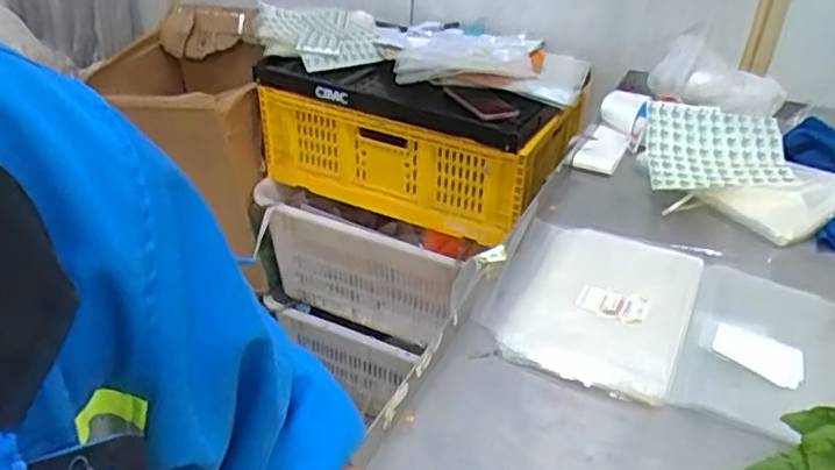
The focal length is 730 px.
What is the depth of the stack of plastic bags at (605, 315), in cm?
86.8
